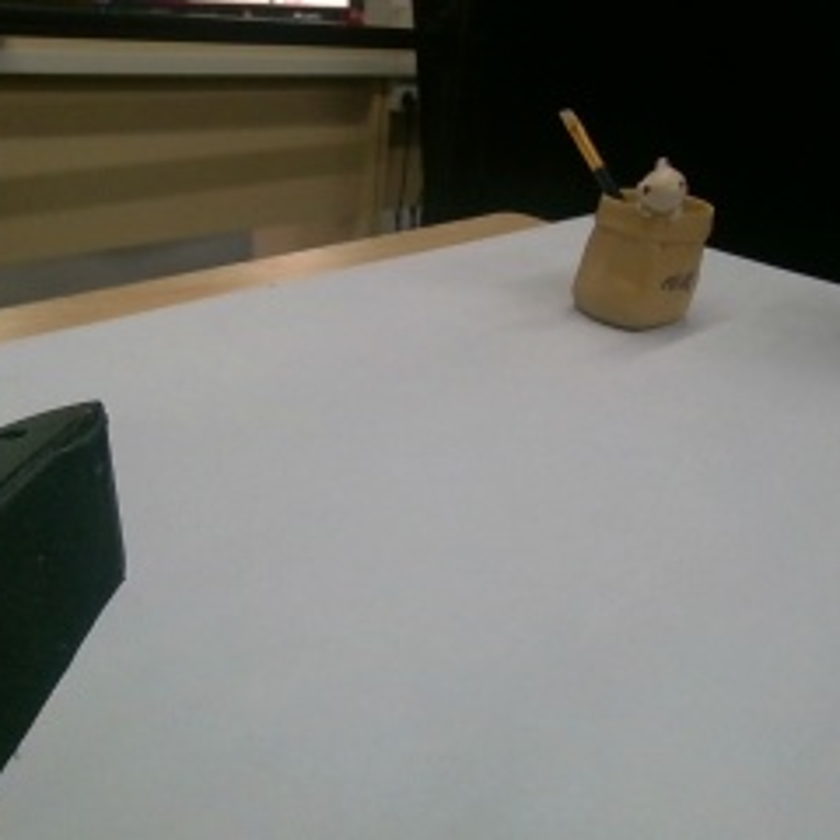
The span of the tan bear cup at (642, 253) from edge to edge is 7.3 cm.
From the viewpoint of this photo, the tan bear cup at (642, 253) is 47.9 cm away.
